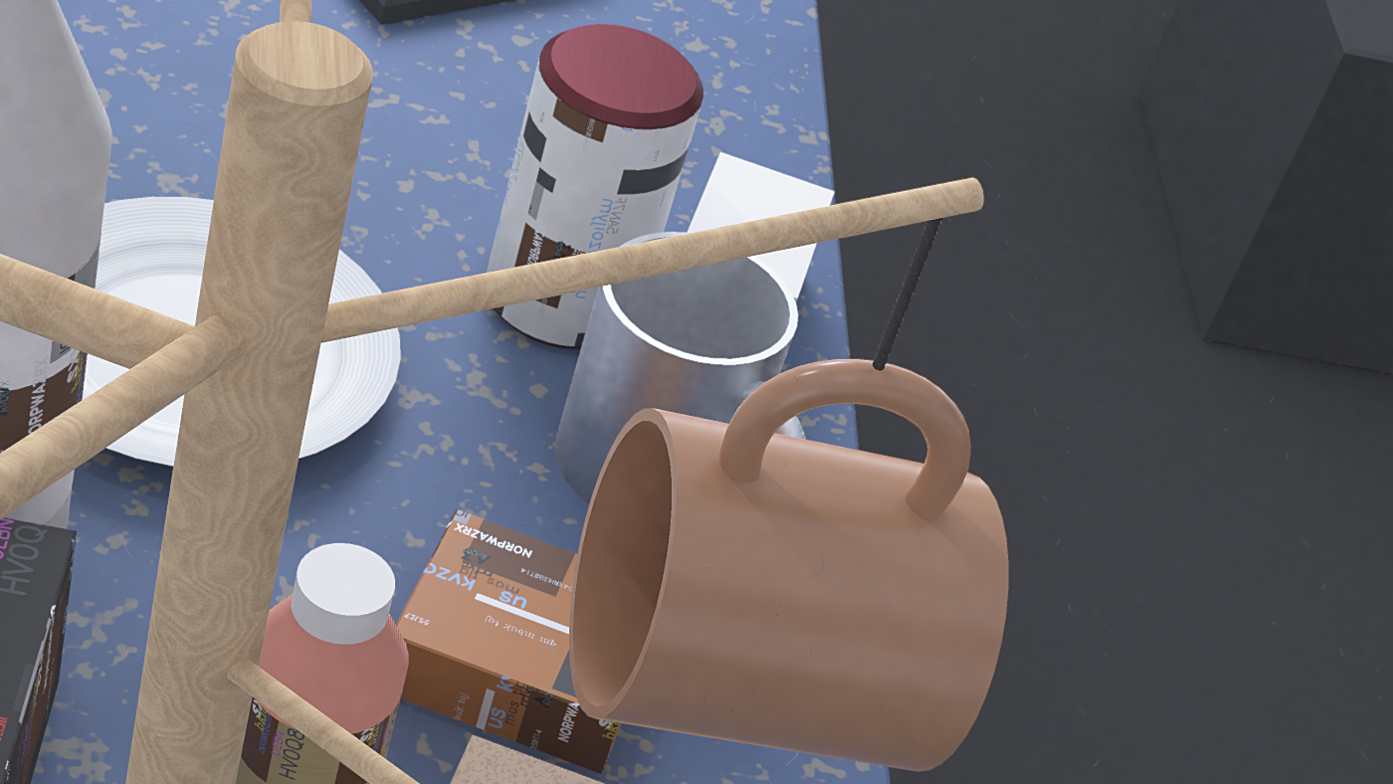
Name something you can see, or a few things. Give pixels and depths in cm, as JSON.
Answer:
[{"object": "can", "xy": [593, 161], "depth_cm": 98.5}, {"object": "box", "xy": [500, 641], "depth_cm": 88.3}]

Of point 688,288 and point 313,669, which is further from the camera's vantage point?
point 688,288

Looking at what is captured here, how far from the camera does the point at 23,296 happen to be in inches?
18.80

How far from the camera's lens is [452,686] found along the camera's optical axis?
0.880m

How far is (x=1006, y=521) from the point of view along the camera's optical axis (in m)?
2.257

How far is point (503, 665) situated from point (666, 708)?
30.0cm

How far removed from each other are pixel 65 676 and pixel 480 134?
37.3 cm

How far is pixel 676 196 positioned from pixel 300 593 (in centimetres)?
42.2

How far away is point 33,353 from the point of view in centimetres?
79.7

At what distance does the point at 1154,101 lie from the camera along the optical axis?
2.789m

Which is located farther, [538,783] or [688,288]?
[688,288]

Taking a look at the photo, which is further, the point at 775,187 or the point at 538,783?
the point at 775,187

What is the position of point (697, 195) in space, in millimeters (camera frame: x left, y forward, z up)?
(-1, 1153, 89)

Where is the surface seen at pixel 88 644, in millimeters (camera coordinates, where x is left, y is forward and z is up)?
(209, 876, -87)

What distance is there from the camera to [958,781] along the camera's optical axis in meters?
2.013

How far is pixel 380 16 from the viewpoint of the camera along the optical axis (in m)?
1.187

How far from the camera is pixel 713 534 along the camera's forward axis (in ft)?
1.869

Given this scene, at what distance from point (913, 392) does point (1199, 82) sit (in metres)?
2.171
